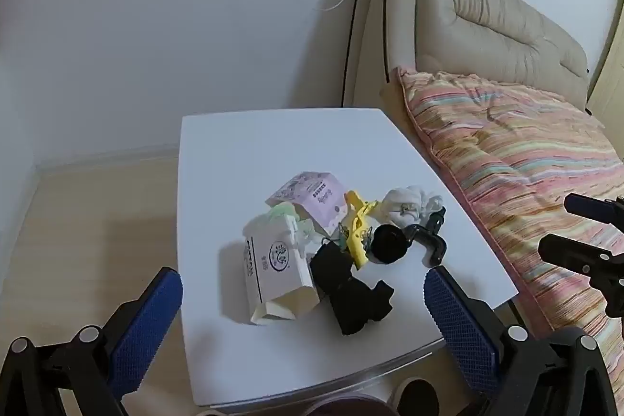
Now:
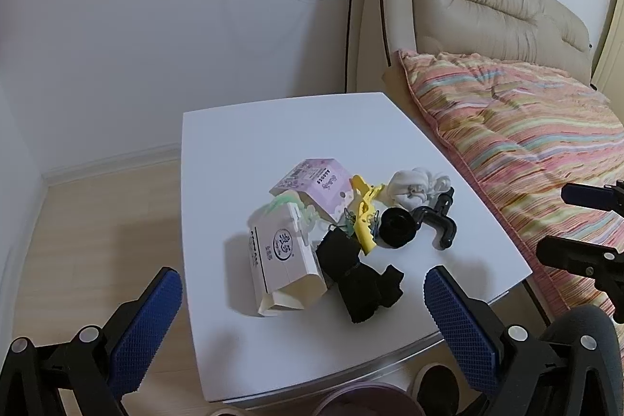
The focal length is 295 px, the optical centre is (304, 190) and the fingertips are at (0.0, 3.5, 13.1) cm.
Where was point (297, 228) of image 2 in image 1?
[294, 240]
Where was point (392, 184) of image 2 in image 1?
[386, 201]
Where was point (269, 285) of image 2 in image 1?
[264, 295]
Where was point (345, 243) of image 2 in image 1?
[338, 257]
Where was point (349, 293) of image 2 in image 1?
[340, 306]
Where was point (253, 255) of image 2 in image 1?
[248, 264]
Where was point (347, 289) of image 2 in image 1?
[338, 302]
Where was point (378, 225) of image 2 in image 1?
[370, 240]
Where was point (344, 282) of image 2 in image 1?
[336, 295]
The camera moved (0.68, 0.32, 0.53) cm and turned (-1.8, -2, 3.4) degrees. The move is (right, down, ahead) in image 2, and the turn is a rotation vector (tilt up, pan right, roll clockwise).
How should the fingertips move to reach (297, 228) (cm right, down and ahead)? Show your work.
Match in image 1: (294, 240)
Lens distortion: small
Without the rotation = (294, 240) rotated by (1.8, 2, -3.4) degrees = (307, 231)
Parallax in x = 307 − 297 = 10 px
Pixels from centre = 307 − 304 = 3 px
Depth = (focal length × move right − pixels from centre × move ahead) / parallax = (295 × 0.68 − 3 × 0.53) / 10 = (200.6 − 1.59) / 10 = 199.01 / 10 = 19.9 cm
Right of the camera = (x − centre x) × depth / focal length = (297 − 304) × 19.9 / 295 = -0.5 cm
Down from the camera = (y − centre y) × depth / focal length = (228 − 190) × 19.9 / 295 = 2.6 cm
From the fingertips = (right, down, depth) − fingertips = (-0.5, 2.6, 19.9) − (0.0, 3.5, 13.1) = (-0.5, -0.9, 6.8) cm
Would closing now pinch that exact spot? no
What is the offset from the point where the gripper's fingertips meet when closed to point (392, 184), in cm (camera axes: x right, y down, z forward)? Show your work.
Match in image 1: (386, 201)
Lens distortion: small
Without the rotation = (386, 201) rotated by (1.8, 2, -3.4) degrees = (397, 187)
Parallax in x = 397 − 392 = 5 px, too small to triangulate
Estimated depth ≈ 30.1 cm
Right of the camera ≈ 9.3 cm
Down from the camera ≈ -0.7 cm
From the fingertips = (right, down, depth) − fingertips = (9.3, -0.7, 30.1) − (0.0, 3.5, 13.1) = (9.3, -4.2, 17.0) cm
Would closing now pinch that exact spot? no
